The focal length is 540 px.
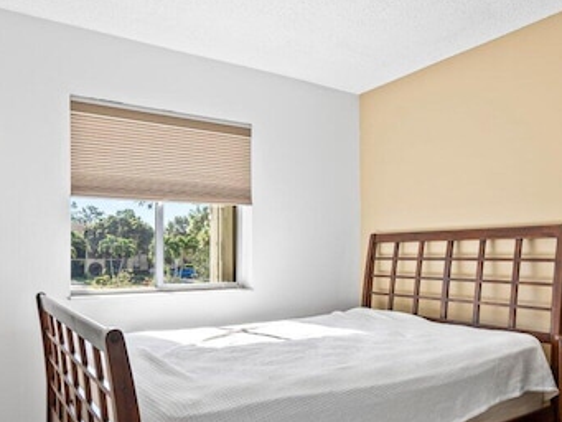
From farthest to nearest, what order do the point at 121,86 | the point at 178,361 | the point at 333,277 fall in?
the point at 333,277
the point at 121,86
the point at 178,361

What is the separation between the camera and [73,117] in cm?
354

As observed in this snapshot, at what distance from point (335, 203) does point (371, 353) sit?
2.18 metres

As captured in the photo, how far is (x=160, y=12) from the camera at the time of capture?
3.28 metres

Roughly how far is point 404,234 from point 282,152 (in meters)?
1.15

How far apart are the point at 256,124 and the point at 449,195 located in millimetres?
1534

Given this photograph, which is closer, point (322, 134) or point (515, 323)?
point (515, 323)

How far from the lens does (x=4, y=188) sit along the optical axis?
3292 mm

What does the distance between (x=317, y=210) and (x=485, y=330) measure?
5.89 feet

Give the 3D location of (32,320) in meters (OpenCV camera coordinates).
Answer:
(-1.43, 0.65, 3.29)

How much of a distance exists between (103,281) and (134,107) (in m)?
1.15

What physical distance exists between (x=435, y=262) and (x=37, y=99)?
2.75 m

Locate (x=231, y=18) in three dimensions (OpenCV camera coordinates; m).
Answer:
(-0.27, -1.13, 3.33)

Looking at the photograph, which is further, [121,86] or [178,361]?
[121,86]

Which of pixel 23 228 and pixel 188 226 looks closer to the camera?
pixel 23 228

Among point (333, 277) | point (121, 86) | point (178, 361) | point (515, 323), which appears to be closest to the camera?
point (178, 361)

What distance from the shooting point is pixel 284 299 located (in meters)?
4.18

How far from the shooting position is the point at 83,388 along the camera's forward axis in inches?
82.7

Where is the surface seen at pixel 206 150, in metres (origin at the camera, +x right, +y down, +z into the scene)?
(-0.51, -0.42, 3.96)

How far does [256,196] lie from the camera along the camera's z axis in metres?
4.13

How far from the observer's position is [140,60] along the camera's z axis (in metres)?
3.73

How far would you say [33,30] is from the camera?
3433mm

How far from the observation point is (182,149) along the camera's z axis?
12.7 feet
